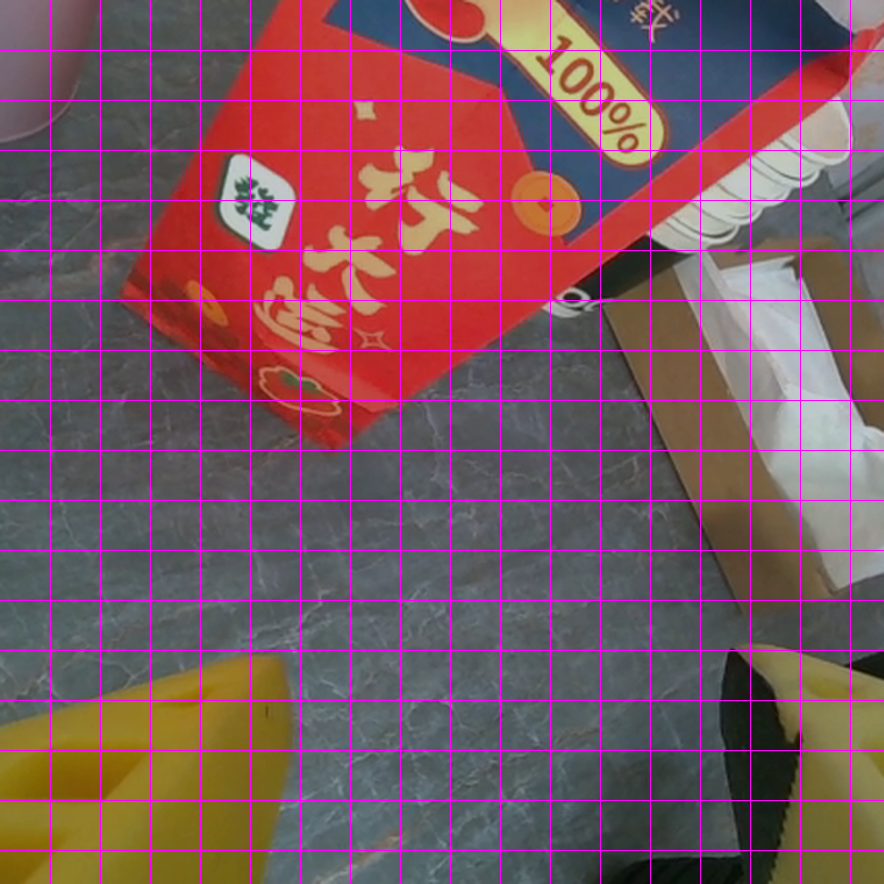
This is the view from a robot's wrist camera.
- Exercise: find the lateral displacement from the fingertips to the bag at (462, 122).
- 0.5 inches left
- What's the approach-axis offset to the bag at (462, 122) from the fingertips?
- about 6.2 inches
